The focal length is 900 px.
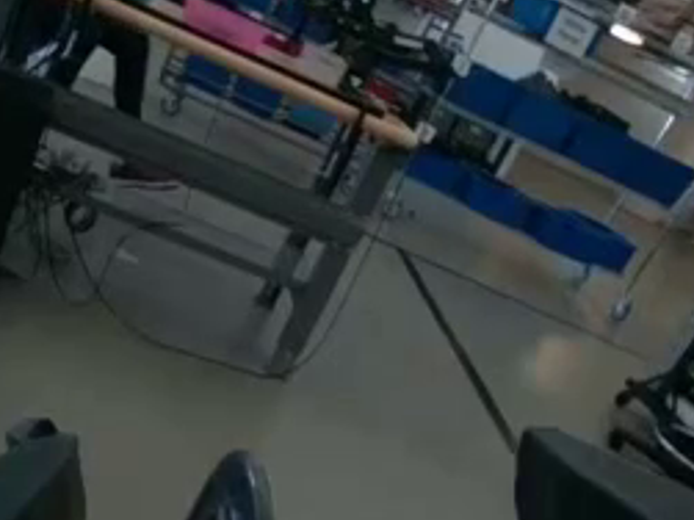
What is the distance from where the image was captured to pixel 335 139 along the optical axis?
10.030 ft

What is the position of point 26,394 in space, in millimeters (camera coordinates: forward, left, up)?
(2022, 758, -316)

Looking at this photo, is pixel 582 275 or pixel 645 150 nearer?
pixel 645 150

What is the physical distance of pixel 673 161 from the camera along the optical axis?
510.5cm

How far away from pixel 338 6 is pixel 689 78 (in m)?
2.81

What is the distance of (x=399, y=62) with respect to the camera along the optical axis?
302.7 cm

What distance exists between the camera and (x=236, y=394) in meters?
2.58

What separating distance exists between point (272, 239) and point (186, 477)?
5.558 ft

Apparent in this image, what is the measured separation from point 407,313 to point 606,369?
1.36 meters

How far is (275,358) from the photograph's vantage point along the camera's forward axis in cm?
292.1

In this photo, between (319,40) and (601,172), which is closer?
(319,40)

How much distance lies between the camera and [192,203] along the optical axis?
349.4 centimetres

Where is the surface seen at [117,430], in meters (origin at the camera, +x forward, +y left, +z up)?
(2.085, 0.554, -0.409)

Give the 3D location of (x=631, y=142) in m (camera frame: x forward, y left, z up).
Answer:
(5.056, -1.493, 0.616)

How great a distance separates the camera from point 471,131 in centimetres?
495.7

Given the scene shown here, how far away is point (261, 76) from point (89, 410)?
1195 millimetres

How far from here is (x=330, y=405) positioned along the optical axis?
2837 mm

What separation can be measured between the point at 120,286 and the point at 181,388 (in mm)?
574

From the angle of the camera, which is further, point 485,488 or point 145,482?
point 485,488

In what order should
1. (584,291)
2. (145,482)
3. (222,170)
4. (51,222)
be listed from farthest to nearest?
(584,291) → (51,222) → (222,170) → (145,482)

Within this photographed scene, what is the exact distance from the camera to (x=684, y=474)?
3675 millimetres

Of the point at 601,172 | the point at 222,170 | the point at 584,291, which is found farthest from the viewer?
the point at 584,291

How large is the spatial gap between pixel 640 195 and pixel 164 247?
2865 mm
